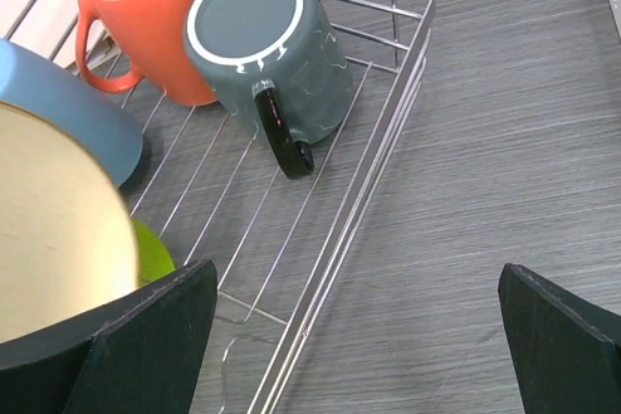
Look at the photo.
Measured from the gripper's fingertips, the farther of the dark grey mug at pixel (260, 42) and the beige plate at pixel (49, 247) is the dark grey mug.
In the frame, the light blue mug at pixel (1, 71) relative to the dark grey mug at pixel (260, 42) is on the left.
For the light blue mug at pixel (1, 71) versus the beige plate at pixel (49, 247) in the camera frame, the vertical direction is up.
